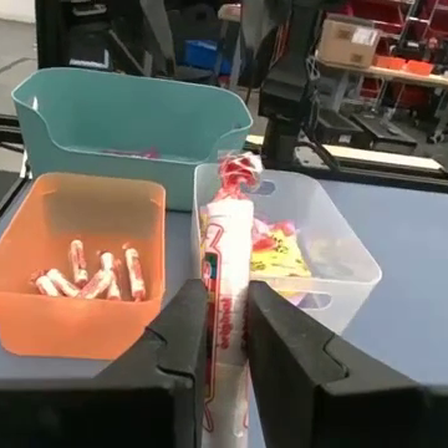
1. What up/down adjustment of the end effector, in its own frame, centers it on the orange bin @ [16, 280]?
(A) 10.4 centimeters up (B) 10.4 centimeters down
(B) 10.4 centimeters down
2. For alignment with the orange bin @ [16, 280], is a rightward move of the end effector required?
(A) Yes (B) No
(B) No
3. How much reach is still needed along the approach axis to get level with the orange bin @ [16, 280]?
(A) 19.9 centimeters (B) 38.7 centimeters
(A) 19.9 centimeters
